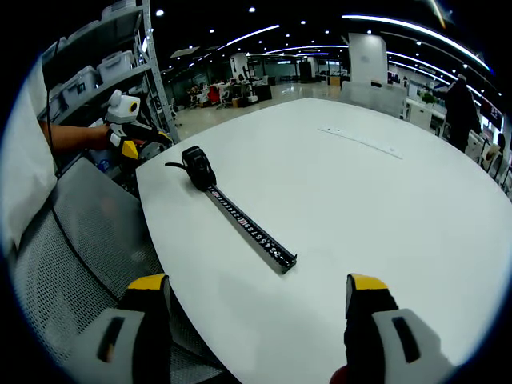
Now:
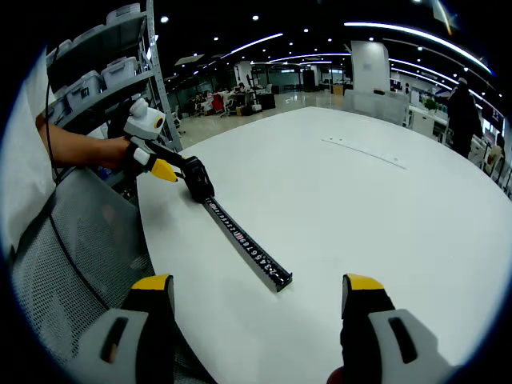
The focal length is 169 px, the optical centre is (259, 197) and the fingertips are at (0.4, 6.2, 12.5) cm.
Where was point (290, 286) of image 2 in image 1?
[294, 268]
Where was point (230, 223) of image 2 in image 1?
[234, 210]
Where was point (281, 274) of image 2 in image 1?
[285, 257]
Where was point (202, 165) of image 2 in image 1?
[203, 154]
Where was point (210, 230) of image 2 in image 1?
[213, 216]
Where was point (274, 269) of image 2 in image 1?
[279, 252]
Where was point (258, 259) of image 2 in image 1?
[262, 243]
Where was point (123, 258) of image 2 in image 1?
[126, 250]
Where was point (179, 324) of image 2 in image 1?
[186, 311]
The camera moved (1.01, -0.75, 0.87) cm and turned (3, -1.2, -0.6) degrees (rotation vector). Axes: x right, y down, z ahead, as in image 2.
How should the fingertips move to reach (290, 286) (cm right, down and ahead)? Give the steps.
In image 1: (294, 268)
Lens distortion: too large to triangulate
Depth ~ 18.5 cm
Right of the camera ~ 3.8 cm
Down from the camera ~ 10.9 cm
From the fingertips = (right, down, depth) - fingertips = (3.8, 10.9, 18.5) - (0.4, 6.2, 12.5) = (3.4, 4.7, 6.0) cm
Between the fingers? no
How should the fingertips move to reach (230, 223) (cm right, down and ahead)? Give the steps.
In image 1: (234, 210)
Lens distortion: small
Without the rotation = (234, 210) rotated by (-3, 1.2, 0.6) degrees = (237, 219)
Parallax in x = 237 - 230 = 7 px, too small to triangulate
Depth ~ 27.3 cm
Right of the camera = (x - centre x) * depth / focal length = (230 - 259) * 27.3 / 169 = -4.7 cm
Down from the camera = (y - centre y) * depth / focal length = (223 - 197) * 27.3 / 169 = 4.2 cm
From the fingertips = (right, down, depth) - fingertips = (-4.7, 4.2, 27.3) - (0.4, 6.2, 12.5) = (-5.1, -2.0, 14.8) cm
Between the fingers? no
